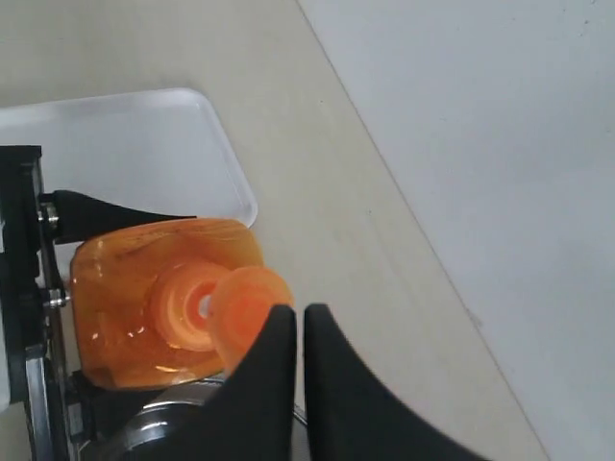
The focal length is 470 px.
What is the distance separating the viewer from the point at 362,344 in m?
0.457

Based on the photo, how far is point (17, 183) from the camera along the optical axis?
8.79 inches

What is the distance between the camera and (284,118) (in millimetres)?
593

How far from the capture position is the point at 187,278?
0.614ft

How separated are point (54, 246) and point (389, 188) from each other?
424 mm

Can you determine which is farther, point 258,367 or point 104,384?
point 104,384

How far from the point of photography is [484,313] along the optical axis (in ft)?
1.626

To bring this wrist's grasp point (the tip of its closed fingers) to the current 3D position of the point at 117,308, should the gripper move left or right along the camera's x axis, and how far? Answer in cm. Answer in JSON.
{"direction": "left", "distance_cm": 8.0}

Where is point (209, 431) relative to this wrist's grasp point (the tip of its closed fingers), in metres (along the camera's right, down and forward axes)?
(-0.013, -0.002, -0.055)

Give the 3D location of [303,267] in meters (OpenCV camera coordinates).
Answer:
(-0.003, 0.058, 0.484)

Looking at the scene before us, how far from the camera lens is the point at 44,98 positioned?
0.503m

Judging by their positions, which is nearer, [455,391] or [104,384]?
[104,384]

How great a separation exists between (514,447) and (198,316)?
400 mm

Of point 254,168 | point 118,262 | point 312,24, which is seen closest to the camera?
point 118,262

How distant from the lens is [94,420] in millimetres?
215

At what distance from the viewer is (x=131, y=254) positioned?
0.208 m

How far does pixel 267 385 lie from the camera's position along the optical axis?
0.079m

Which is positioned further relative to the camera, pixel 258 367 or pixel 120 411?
pixel 120 411

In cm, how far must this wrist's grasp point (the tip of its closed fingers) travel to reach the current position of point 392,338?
37.4

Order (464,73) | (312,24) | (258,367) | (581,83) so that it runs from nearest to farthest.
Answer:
(258,367)
(581,83)
(464,73)
(312,24)

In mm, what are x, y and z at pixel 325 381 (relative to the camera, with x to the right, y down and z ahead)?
(3, 29, 81)

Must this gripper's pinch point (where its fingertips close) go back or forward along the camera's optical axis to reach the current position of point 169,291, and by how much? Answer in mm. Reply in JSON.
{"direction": "forward", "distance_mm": 65}

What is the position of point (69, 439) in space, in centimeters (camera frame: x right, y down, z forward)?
(-11.0, 10.7, 22.3)

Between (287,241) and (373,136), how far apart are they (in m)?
0.205

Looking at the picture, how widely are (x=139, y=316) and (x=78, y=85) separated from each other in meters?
0.412

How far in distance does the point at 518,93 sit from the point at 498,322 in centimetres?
22.5

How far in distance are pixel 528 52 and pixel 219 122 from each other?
0.325 m
